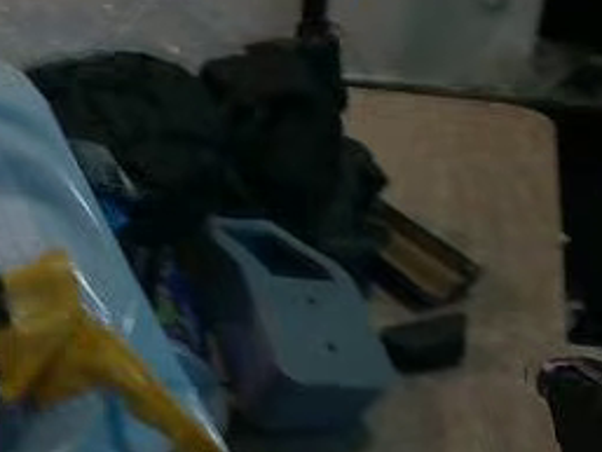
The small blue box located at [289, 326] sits 30 centimetres from the camera.
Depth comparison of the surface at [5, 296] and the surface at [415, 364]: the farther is the surface at [415, 364].
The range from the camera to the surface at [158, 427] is 21 centimetres.
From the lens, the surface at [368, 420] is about 32 centimetres away.
